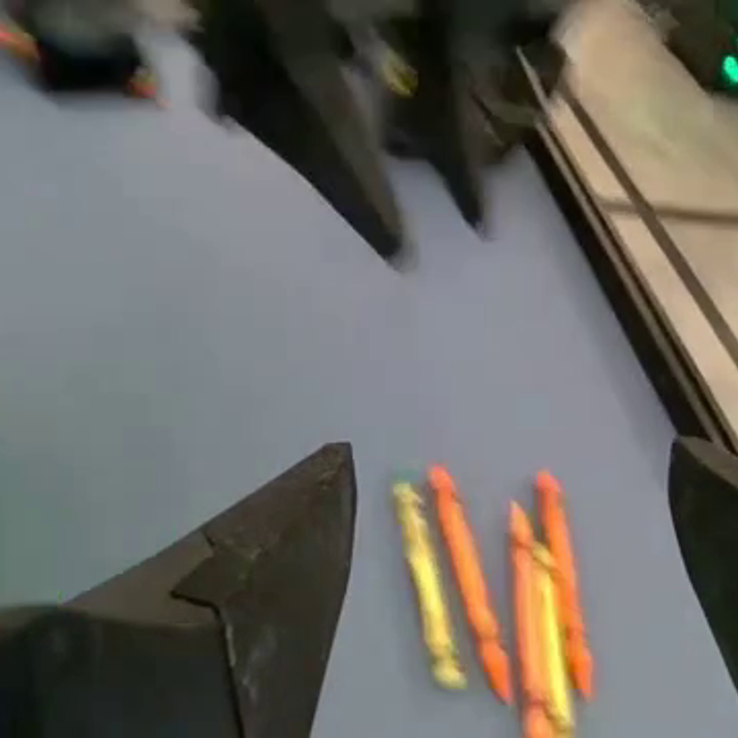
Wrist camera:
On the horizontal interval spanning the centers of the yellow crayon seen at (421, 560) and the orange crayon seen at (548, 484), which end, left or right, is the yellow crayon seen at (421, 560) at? left
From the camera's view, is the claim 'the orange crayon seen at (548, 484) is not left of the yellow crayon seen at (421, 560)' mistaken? no
